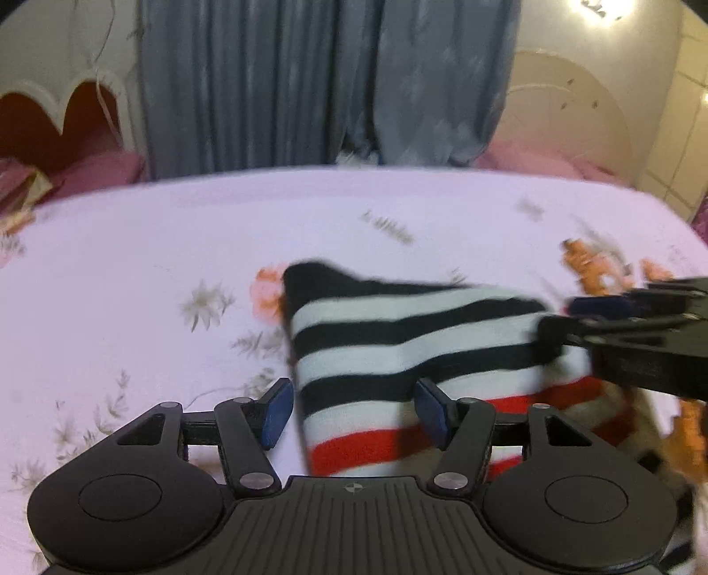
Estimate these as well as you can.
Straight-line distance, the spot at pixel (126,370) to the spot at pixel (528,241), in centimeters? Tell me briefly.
Straight line: 41.0cm.
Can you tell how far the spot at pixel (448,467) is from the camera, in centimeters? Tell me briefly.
I'd say 6.7cm.
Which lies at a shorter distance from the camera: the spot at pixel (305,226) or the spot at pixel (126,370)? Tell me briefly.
Should be the spot at pixel (126,370).
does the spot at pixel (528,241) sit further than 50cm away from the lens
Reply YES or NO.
NO
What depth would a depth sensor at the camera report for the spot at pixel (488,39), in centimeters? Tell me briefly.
About 101.9cm.
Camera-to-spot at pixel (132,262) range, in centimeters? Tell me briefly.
About 25.8cm.
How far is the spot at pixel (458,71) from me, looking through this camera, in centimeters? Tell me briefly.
It's roughly 112.6cm from the lens.
